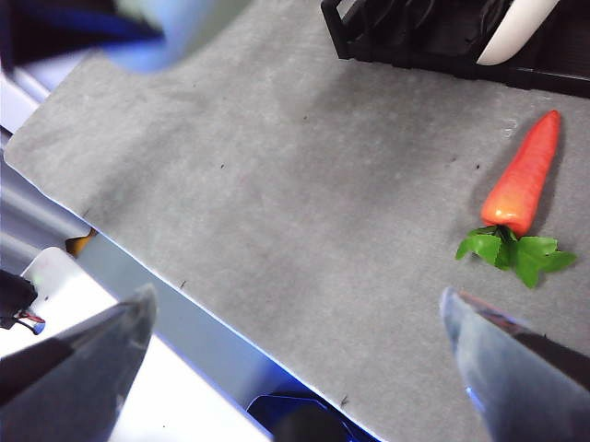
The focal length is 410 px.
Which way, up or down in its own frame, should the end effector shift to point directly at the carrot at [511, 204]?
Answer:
down
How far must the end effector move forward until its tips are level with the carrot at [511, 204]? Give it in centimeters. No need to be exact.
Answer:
20
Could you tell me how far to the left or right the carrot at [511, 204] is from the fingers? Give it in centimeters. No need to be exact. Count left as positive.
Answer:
-17
